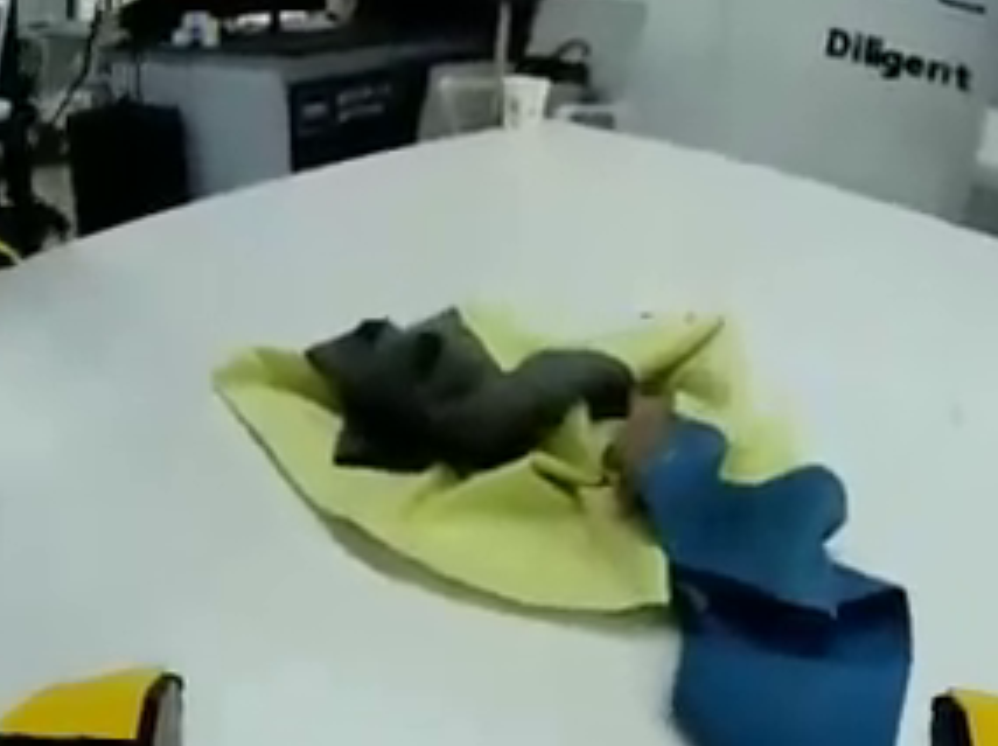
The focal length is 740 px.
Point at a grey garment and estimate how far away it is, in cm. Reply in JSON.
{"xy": [425, 397], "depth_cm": 33.8}
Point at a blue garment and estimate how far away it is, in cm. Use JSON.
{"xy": [793, 642], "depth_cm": 25.7}
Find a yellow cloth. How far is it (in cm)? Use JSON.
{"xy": [537, 530], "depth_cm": 31.9}
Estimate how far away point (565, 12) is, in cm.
239.0
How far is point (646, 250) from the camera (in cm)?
66.3
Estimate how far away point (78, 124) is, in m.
2.225
